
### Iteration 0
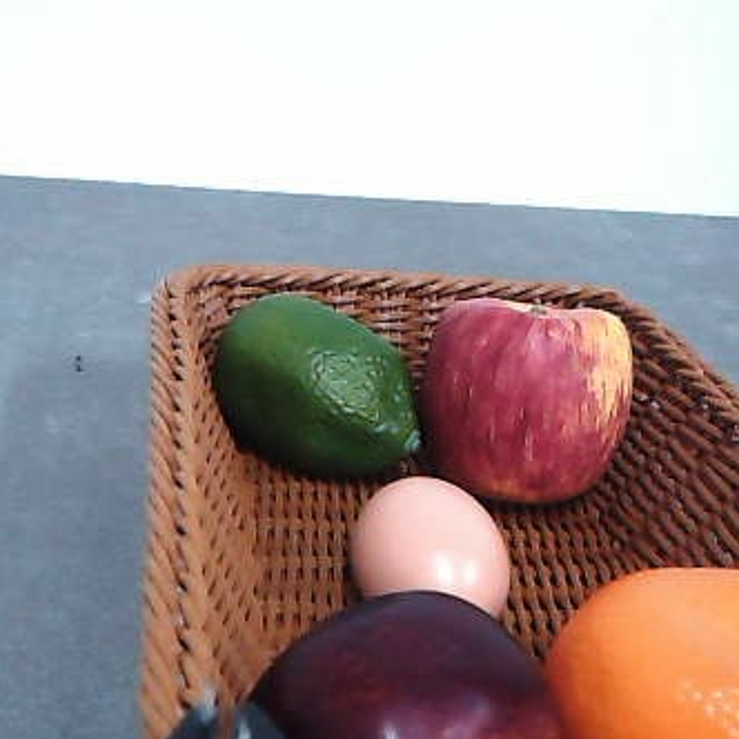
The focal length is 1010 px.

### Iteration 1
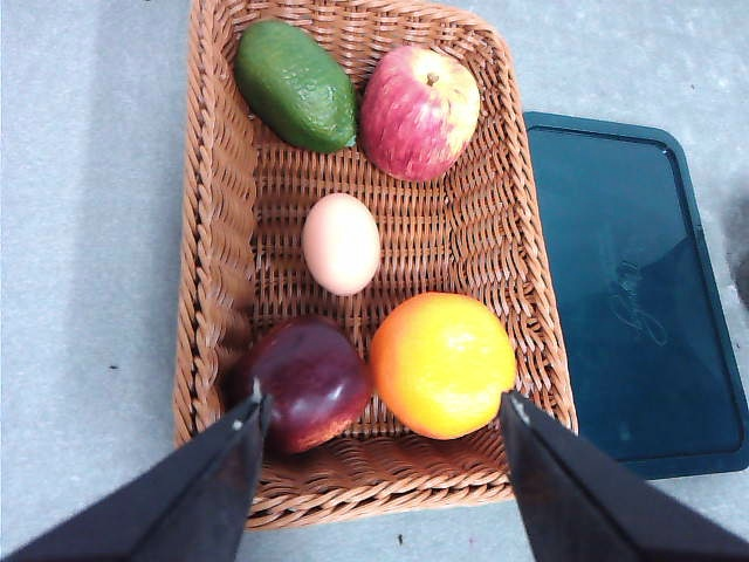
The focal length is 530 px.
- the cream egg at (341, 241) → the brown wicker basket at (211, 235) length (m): 0.069
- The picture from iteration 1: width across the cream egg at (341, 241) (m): 0.044
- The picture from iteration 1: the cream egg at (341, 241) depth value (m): 0.291
